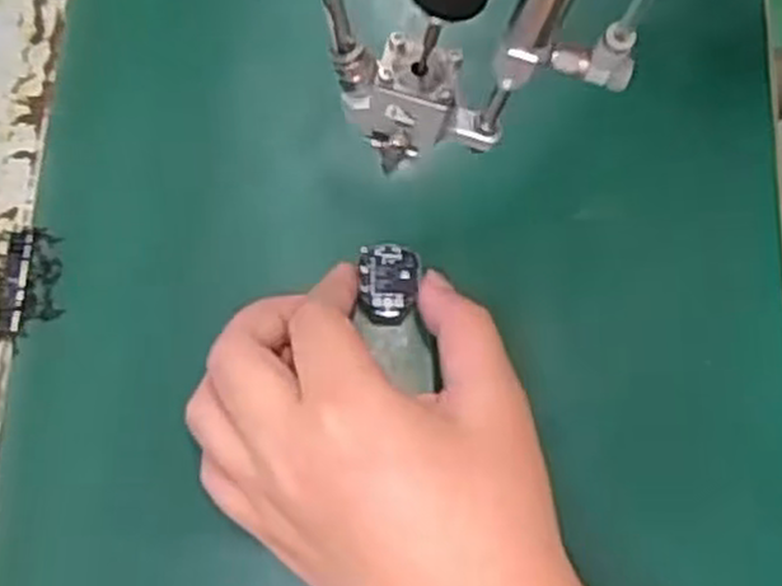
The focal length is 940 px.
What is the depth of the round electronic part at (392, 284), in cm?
36.5
